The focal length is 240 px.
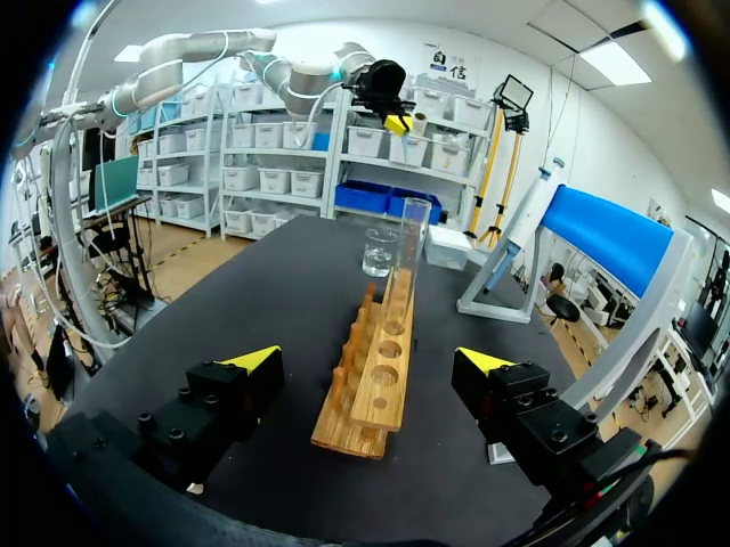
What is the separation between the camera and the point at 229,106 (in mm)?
1638

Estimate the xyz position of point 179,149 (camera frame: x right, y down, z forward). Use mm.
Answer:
(-2333, -1435, 1991)

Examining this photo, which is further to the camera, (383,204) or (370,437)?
(383,204)

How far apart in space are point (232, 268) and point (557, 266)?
193.5cm

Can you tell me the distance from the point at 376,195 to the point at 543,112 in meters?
2.085

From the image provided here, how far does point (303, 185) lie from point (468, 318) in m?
1.883

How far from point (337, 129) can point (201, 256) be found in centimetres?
166.9

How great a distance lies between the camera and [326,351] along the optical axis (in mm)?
295

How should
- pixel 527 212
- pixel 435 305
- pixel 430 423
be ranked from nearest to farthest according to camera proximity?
pixel 430 423
pixel 527 212
pixel 435 305

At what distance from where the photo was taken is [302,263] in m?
0.497

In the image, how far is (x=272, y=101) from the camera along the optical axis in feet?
5.325

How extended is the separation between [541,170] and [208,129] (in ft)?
8.608

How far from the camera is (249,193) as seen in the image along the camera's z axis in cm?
197.6

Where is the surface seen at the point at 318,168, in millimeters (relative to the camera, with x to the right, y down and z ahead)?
(-517, -998, 2255)

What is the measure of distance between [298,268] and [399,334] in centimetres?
31.4

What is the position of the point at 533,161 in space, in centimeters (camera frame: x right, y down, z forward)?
(169.4, -109.7, 190.0)

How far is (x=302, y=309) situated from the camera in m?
0.363

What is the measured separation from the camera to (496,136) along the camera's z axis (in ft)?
4.579

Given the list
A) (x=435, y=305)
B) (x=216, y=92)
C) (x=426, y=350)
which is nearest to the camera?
(x=426, y=350)

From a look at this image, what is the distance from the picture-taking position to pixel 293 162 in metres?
2.263

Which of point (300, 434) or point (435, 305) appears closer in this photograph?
point (300, 434)

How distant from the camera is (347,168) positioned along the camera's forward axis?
218.8 centimetres

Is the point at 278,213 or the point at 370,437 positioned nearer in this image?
the point at 370,437
